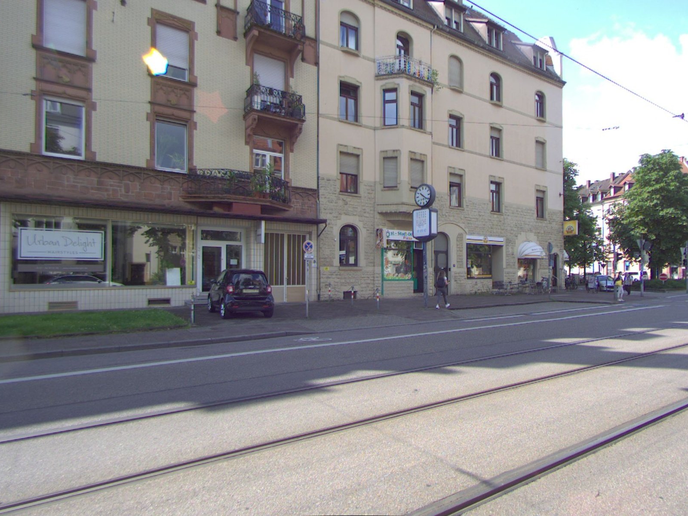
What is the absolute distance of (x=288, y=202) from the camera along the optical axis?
19.2 metres

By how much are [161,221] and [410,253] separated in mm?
13739

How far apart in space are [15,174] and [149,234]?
744 cm

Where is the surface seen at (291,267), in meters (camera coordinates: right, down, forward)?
(-2.40, 0.40, 19.62)

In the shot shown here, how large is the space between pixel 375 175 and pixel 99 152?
1219 centimetres

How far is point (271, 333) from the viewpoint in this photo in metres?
11.2

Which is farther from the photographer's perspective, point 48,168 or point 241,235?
point 241,235

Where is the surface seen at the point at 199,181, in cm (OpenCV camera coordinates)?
(-578, -295, 1721)

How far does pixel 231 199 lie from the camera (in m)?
17.0

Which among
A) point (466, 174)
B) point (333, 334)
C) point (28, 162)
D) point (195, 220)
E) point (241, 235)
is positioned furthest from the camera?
point (466, 174)

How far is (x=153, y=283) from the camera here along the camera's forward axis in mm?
16184

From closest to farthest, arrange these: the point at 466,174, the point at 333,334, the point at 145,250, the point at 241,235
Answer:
1. the point at 333,334
2. the point at 241,235
3. the point at 145,250
4. the point at 466,174

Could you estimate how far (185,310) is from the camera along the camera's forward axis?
14.4 metres

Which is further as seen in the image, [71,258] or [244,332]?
[71,258]

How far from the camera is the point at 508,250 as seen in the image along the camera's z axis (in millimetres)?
28031

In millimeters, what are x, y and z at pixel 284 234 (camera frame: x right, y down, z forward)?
(-2697, -1052, 19483)

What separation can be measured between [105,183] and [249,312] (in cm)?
692

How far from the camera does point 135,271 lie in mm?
20465

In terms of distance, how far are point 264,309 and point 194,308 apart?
2597mm

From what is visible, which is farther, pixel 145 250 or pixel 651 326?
pixel 145 250

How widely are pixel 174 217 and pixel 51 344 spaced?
836 centimetres

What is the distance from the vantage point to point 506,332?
1048 cm

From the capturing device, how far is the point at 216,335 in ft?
34.5
